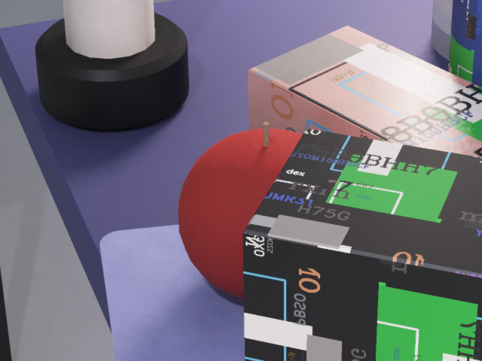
- Estimate the true distance between the point at (235,263) and the point at (327,136). Give it in centimetres. Number only.
= 16.2
- Are the camera and the point at (392,19) separated by more than 50 cm? Write 1 for yes and 0 for no.
= 1
- how much farther is the point at (27,321) compared to the point at (369,29)
Give it in centimetres. Number only.
= 130.3
- Out of the point at (180,141) and the point at (235,263), which is closer in?
= point at (235,263)
